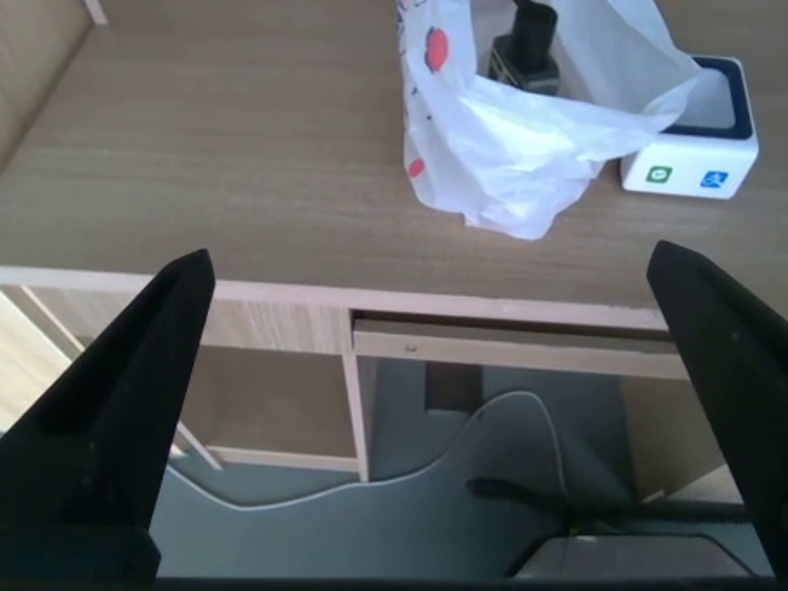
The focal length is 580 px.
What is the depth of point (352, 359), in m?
0.61
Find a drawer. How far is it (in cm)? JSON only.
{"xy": [246, 324], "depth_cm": 52.6}
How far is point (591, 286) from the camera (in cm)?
43.8
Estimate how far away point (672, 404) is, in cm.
90.7
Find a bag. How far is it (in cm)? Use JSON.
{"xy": [508, 148], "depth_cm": 35.4}
